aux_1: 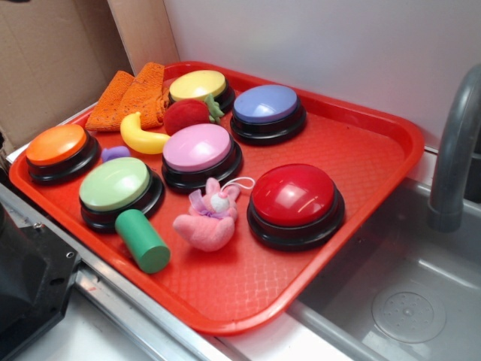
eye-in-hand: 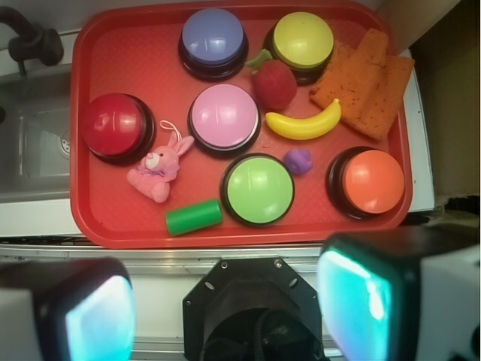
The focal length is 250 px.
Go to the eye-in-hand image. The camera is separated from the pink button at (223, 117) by 27.3 cm.
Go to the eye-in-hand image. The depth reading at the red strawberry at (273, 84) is 27.1 cm.
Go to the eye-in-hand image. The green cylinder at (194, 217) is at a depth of 27.4 cm.
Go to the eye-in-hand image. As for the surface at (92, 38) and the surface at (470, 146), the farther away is the surface at (92, 38).
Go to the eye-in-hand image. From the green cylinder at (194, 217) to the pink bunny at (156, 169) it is 6.8 cm.
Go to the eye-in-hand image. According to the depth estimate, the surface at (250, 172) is 27.3 cm from the camera.
